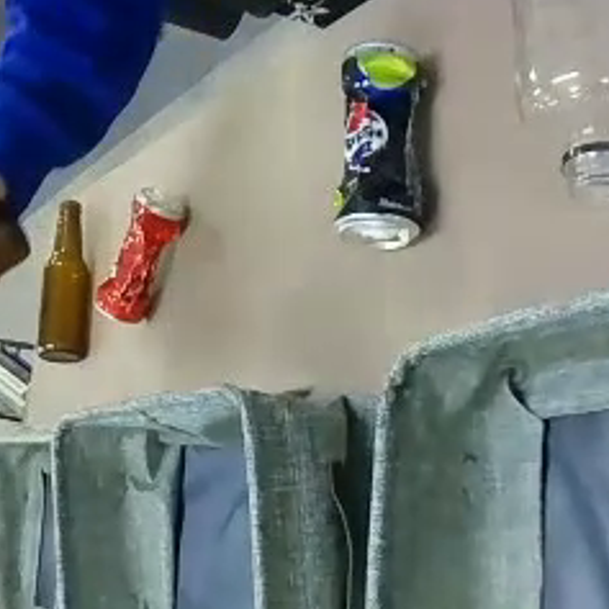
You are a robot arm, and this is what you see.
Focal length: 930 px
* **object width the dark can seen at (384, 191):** 1.8 inches
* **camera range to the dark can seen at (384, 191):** 21.9 inches
